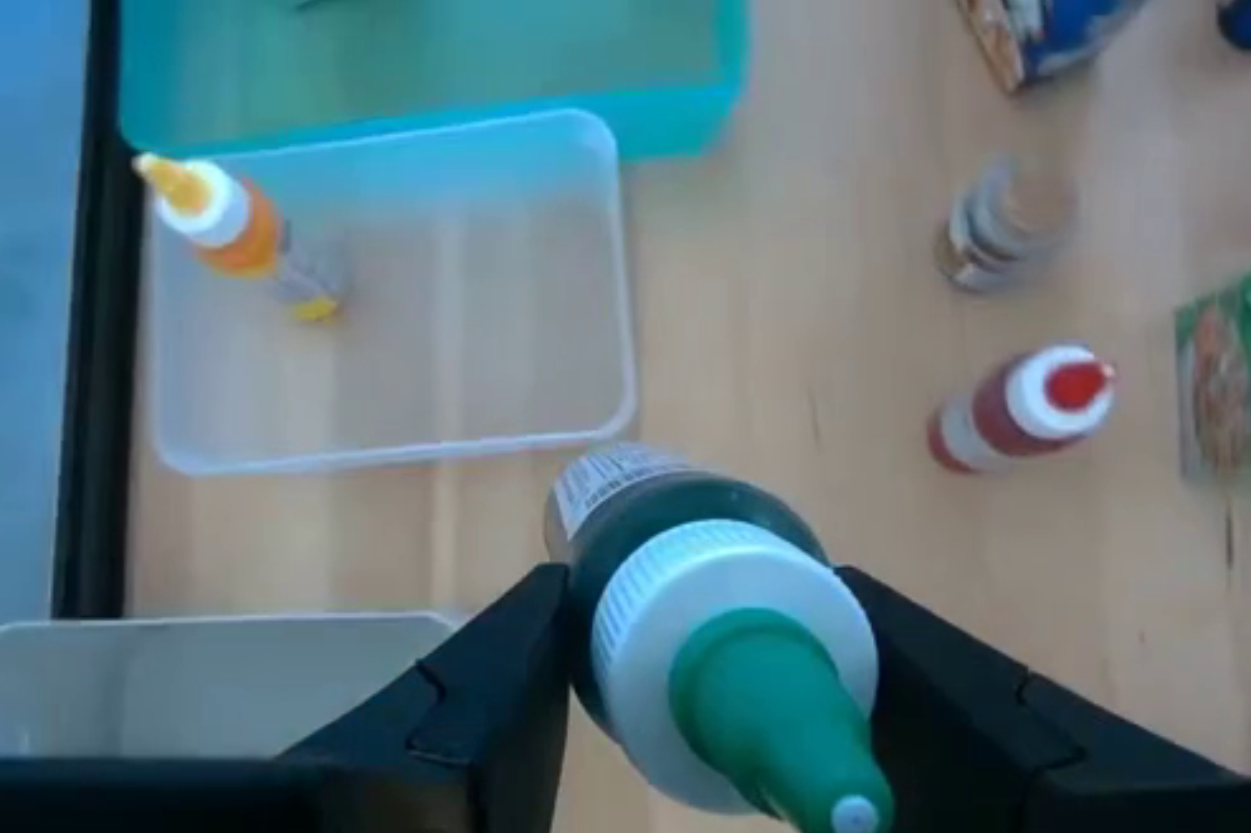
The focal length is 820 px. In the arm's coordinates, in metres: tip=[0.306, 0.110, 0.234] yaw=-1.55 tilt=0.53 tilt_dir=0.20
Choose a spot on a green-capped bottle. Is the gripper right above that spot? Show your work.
Green-capped bottle: at (722, 639)
Spot straight below the gripper: (691, 601)
Gap right in the image ≈ 0.003 m
Gap up in the image ≈ -0.003 m
Image right, in the arm's axes = (cos(yaw), sin(yaw)) = (cos(-1.55), sin(-1.55)) = (0.021, -1.000)
Image up, in the arm's axes = (-sin(yaw), cos(yaw)) = (1.000, 0.021)
Move = gap right × image right + gap up × image up = 0.003 × (0.021, -1.000) + (-0.003) × (1.000, 0.021) = (-0.003, -0.003) m
Goal = tip + move = (0.306, 0.110) + (-0.003, -0.003) = (0.303, 0.107) m
Length of the move = √((-0.003)² + (-0.003)²) = 0.004 m
Lined up (within 0.02 m)? 0.004 < 0.02, so yes
